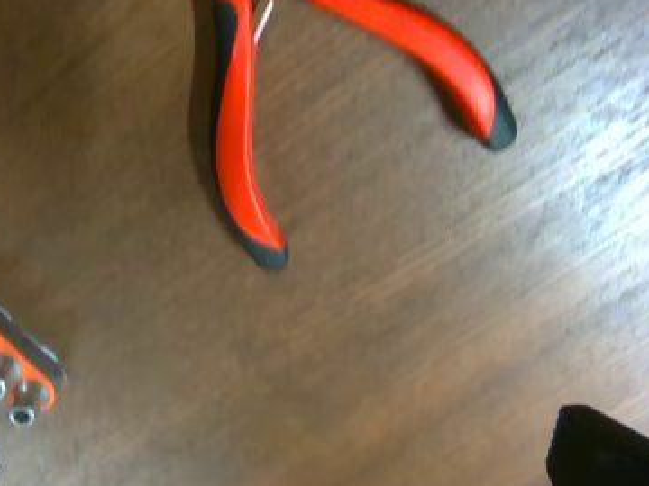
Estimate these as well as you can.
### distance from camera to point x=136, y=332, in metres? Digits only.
0.190

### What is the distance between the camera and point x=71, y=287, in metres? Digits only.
0.181

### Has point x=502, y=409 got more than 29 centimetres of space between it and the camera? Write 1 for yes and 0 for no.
0

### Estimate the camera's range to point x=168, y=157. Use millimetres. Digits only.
167

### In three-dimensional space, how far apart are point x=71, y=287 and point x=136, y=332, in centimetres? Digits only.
2.6

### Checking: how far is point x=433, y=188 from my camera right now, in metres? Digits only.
0.179

